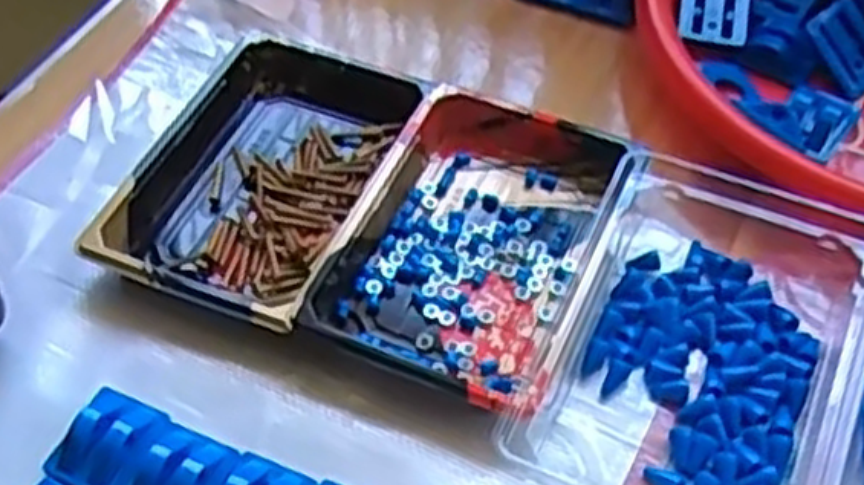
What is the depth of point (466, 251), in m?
0.46
